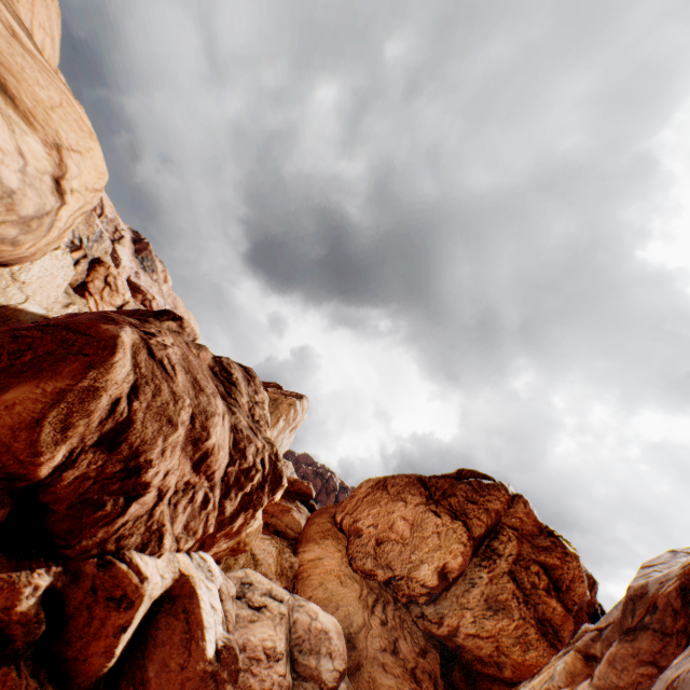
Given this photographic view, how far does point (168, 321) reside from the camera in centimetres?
2241

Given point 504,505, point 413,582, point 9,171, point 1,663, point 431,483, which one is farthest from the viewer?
point 431,483

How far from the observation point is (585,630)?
1319 centimetres

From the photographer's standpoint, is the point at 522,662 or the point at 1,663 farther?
the point at 522,662

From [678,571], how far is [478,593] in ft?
77.0

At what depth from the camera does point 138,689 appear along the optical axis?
37.8 feet

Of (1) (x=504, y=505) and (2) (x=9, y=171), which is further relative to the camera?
(1) (x=504, y=505)

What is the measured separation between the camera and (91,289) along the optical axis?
4553cm

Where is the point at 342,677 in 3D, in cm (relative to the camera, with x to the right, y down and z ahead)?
(-17, 2139, 2219)

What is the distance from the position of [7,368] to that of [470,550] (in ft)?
97.4

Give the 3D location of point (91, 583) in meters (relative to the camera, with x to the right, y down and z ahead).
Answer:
(-8.62, 8.11, 11.71)

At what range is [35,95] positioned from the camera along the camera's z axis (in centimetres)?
351

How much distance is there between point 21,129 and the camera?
3234mm

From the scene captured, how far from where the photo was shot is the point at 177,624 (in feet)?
42.6

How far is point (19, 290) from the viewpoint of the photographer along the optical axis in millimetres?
19703

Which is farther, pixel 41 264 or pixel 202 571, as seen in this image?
pixel 41 264

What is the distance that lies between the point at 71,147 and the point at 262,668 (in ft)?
89.1

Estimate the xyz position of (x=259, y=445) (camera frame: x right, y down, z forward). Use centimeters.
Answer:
(-510, 600, 2055)

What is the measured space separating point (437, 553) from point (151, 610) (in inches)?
837

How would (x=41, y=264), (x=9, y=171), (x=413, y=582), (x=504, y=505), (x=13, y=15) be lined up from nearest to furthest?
(x=9, y=171) → (x=13, y=15) → (x=41, y=264) → (x=413, y=582) → (x=504, y=505)

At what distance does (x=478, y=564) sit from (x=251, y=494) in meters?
19.8

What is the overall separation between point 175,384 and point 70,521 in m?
6.08

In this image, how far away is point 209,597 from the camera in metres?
14.4
